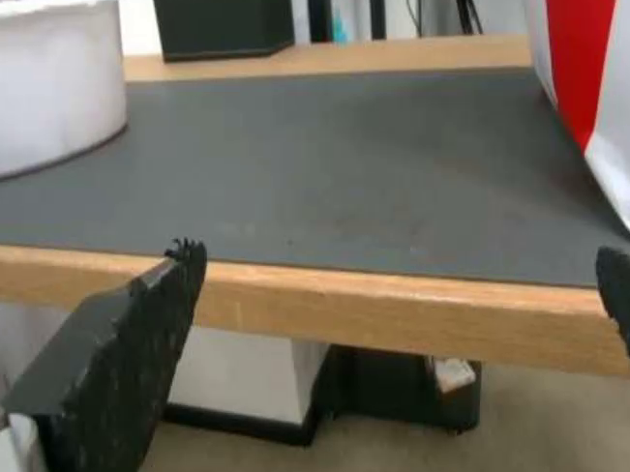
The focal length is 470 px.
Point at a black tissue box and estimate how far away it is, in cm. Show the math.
Location: (210, 17)
Opposite edges: (158, 24), (292, 11)
Size in pixels = √((292 − 158)² + (24 − 11)²) = 135 px
True size ≈ 23.0 cm
Depth = focal length × true size ÷ size in pixels = 470 × 23.0 ÷ 135 = 80.1 cm
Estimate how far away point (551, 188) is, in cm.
30.0
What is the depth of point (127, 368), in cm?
9.2
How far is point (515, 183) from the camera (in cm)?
31.0
